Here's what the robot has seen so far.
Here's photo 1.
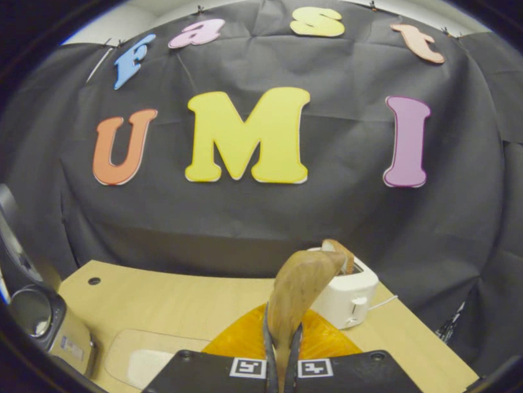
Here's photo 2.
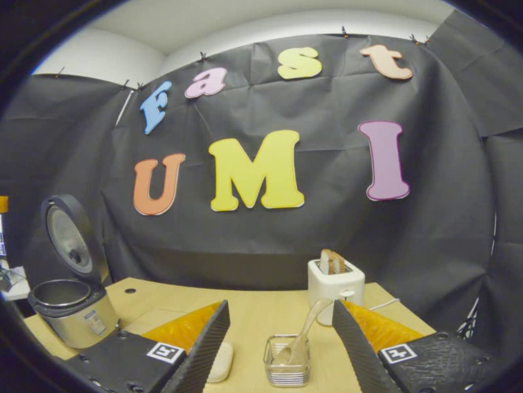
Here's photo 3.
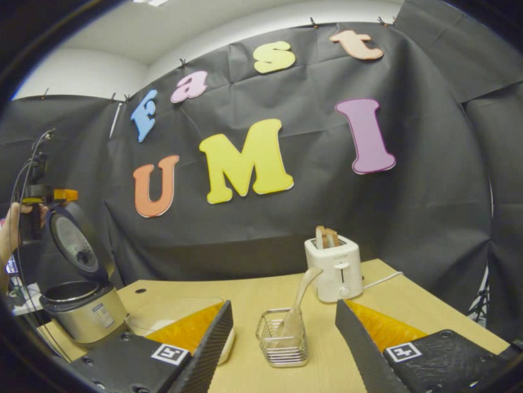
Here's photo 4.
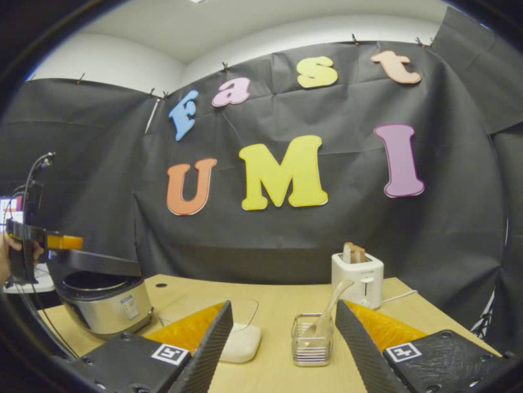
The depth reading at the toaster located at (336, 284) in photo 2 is 16.8 inches.
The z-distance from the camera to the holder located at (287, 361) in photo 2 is 8.8 inches.
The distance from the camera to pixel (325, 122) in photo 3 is 26.9 inches.
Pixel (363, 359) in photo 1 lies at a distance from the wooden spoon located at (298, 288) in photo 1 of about 2.0 inches.
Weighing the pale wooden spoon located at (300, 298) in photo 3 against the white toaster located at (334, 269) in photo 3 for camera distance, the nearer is the pale wooden spoon.
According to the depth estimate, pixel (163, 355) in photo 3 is 2.2 inches from the camera.
